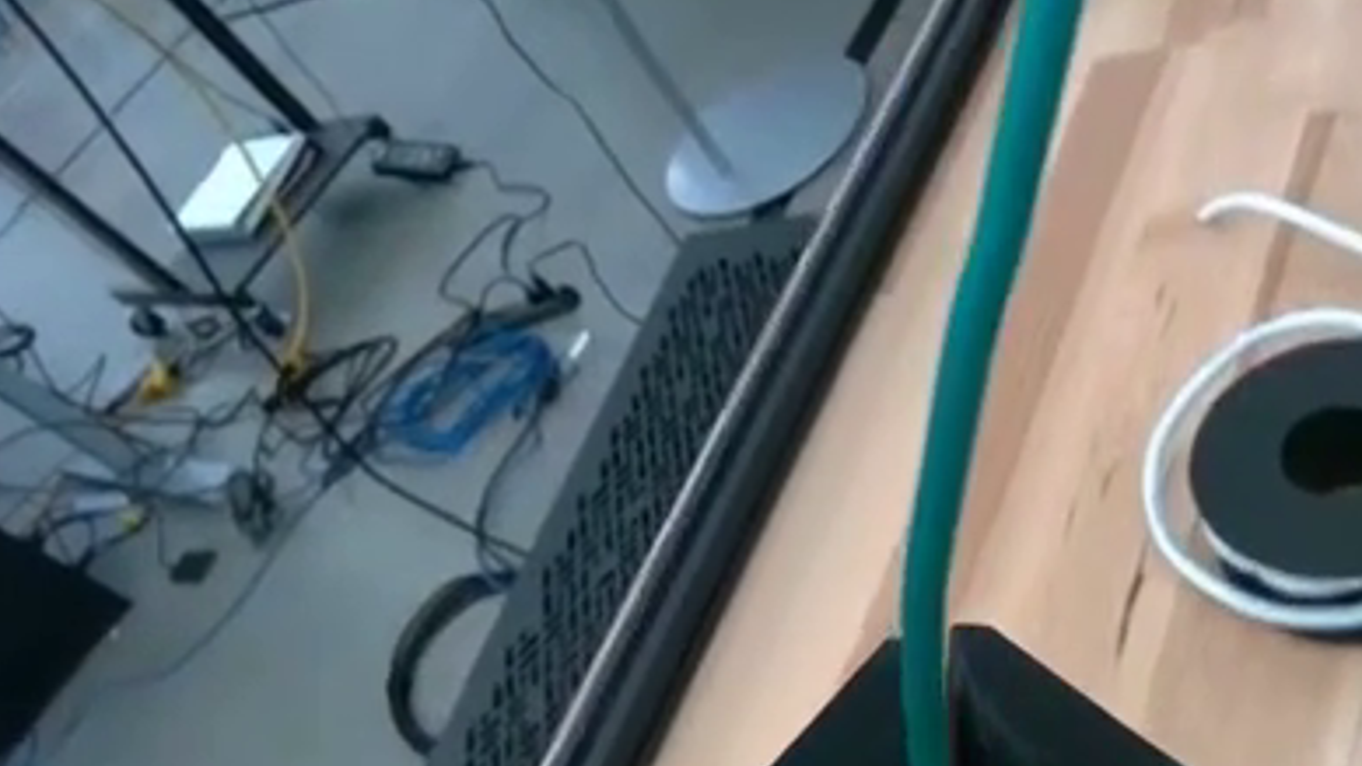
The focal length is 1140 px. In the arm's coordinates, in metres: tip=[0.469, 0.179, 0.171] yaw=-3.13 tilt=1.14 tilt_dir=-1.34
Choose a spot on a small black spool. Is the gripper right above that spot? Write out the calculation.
Small black spool: at (1346, 463)
Where the gripper would land: below the image
Gap right in the image ~ 0.053 m
Gap up in the image ~ 0.124 m
Image right, in the arm's axes = (cos(yaw), sin(yaw)) = (cos(-3.13), sin(-3.13)) = (-1.000, -0.012)
Image up, in the arm's axes = (-sin(yaw), cos(yaw)) = (0.012, -1.000)
Move = gap right * image right + gap up * image up = 0.053 * (-1.000, -0.012) + 0.124 * (0.012, -1.000) = (-0.052, -0.125) m
New position = tip + move = (0.469, 0.179) + (-0.052, -0.125) = (0.417, 0.054) m
Distance to move = sqrt((-0.052)**2 + (-0.125)**2) = 0.135 m
Lined up (within 0.02 m)? 0.135 >= 0.02, so no
